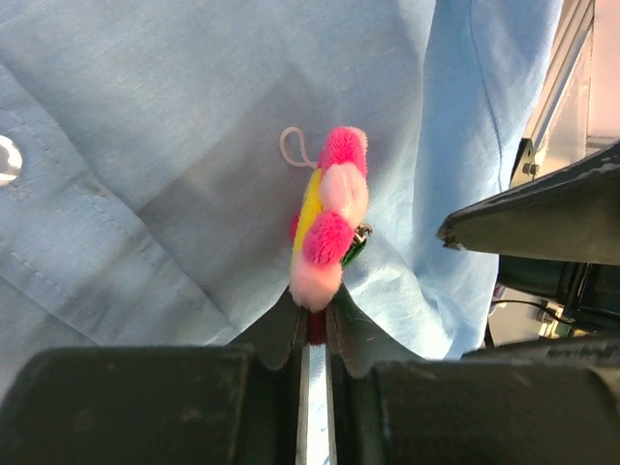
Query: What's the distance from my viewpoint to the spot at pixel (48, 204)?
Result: Maybe 0.083 metres.
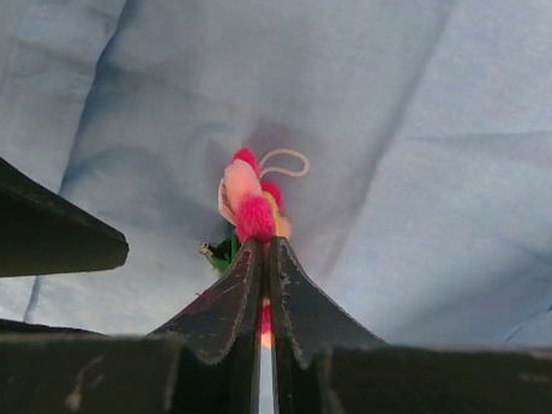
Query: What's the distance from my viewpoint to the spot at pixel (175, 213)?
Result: Maybe 0.190 metres.
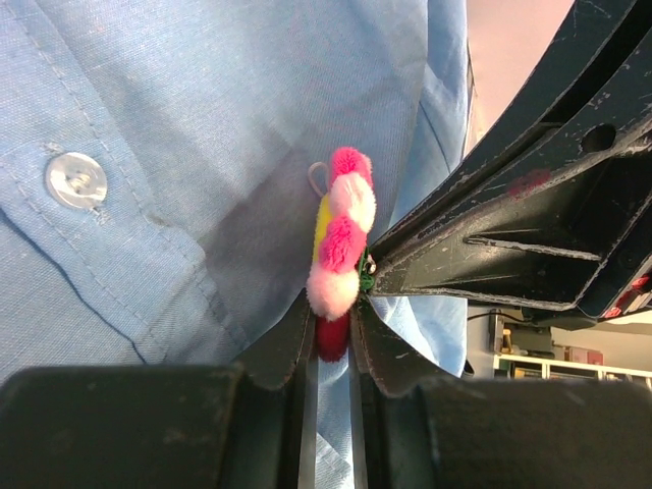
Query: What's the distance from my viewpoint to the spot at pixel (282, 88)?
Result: Maybe 0.144 metres.
